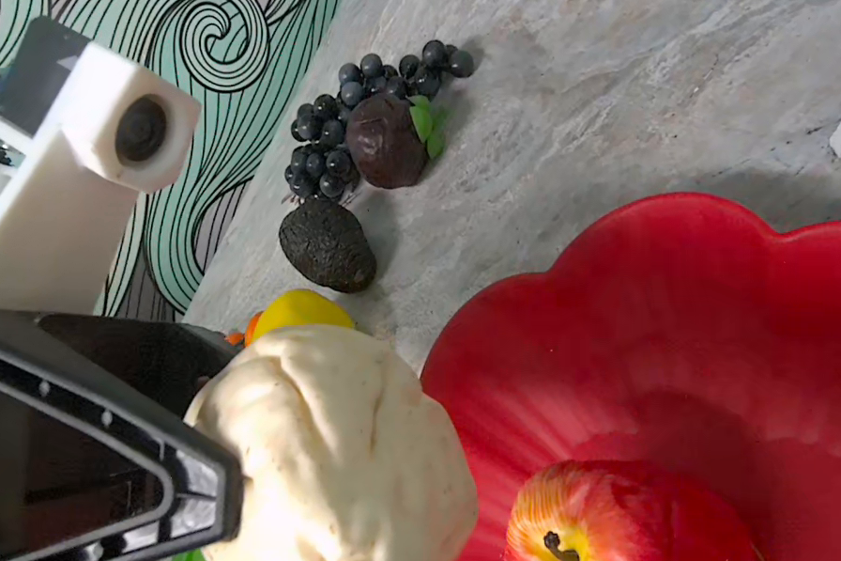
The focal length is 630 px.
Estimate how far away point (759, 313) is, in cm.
22.0
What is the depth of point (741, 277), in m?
0.221
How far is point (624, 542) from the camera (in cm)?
18.2
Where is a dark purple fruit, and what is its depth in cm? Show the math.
Position in the image: (384, 146)
Edge pixels: (351, 156), (415, 131)
Apparent size = sqrt((415 - 351)**2 + (156 - 131)**2) = 69 px
Physical size ~ 4.6 cm
Depth = focal length * physical size / apparent size = 630 * 4.6 / 69 = 42.0 cm
